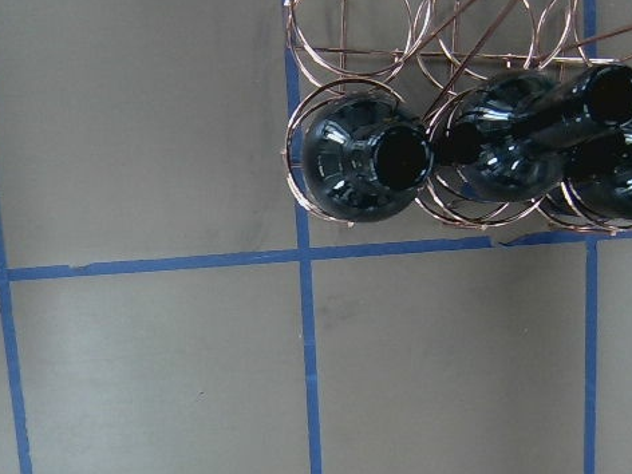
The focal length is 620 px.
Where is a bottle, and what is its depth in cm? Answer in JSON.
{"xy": [364, 151], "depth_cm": 26.7}
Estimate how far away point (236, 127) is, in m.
0.487
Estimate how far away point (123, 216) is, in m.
0.494
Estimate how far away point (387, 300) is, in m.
0.511
